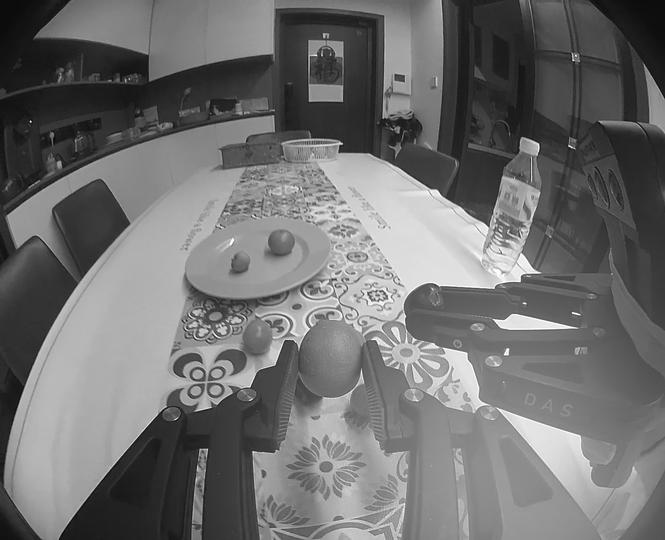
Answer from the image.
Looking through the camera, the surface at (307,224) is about 42.5 centimetres away.
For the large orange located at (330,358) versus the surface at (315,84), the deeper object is the surface at (315,84).
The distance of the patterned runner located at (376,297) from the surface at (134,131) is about 230.1 centimetres.
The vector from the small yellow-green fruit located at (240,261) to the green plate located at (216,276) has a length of 4.1 centimetres.
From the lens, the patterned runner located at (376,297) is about 31.1 centimetres away.
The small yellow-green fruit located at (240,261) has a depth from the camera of 33.3 centimetres.
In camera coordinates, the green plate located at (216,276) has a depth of 33.1 centimetres.
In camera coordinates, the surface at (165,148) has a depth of 146.0 centimetres.
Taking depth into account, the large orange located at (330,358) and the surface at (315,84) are 253.6 centimetres apart.
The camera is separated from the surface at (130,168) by 103.6 centimetres.
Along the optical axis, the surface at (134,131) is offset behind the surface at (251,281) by 101.8 centimetres.
